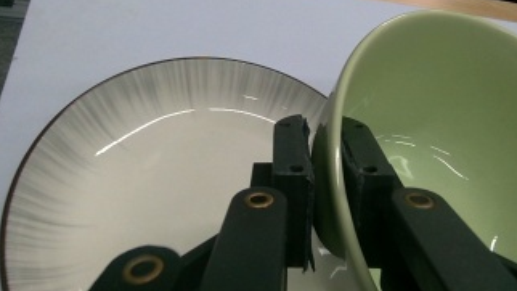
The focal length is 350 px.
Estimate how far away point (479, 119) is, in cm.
12.9
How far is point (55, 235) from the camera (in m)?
0.15
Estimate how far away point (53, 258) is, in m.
0.14
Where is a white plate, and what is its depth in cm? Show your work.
Position in the image: (134, 169)
Endpoints: (1, 253), (291, 78)
Apparent size = √((291 - 1)² + (253 - 78)²) = 339 px
Actual size ≈ 16.5 cm
Distance from the camera = focal length × actual size / apparent size = 350 × 16.5 / 339 = 17.0 cm
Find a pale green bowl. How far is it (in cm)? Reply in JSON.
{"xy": [498, 137], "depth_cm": 12.9}
